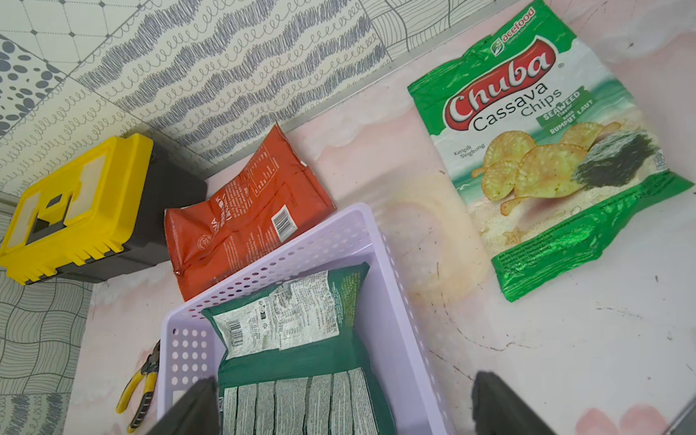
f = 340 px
Depth estimate for pixel x=346, y=359, please. Measure in inches.
15.1 in

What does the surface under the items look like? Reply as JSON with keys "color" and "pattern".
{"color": "pale pinkish white", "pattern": "mottled with thin dark lines"}

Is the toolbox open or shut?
Shut

For pixel x=208, y=406 and the Chuba bag @ x=544, y=151, whose distance to the camera is larger?
The Chuba bag @ x=544, y=151

Work out how far pixel x=360, y=224 is from the camera's viewpoint. Measure in inches.
15.7 in

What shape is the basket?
The basket is rectangular with rounded corners.

